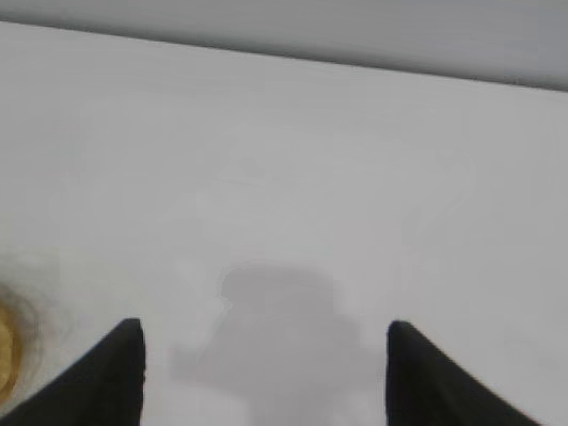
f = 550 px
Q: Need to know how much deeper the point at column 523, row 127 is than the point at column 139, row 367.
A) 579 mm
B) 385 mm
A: B
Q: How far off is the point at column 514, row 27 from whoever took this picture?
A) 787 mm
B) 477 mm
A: B
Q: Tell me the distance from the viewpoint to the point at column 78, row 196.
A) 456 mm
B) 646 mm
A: A
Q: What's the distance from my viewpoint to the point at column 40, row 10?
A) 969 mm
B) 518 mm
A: B
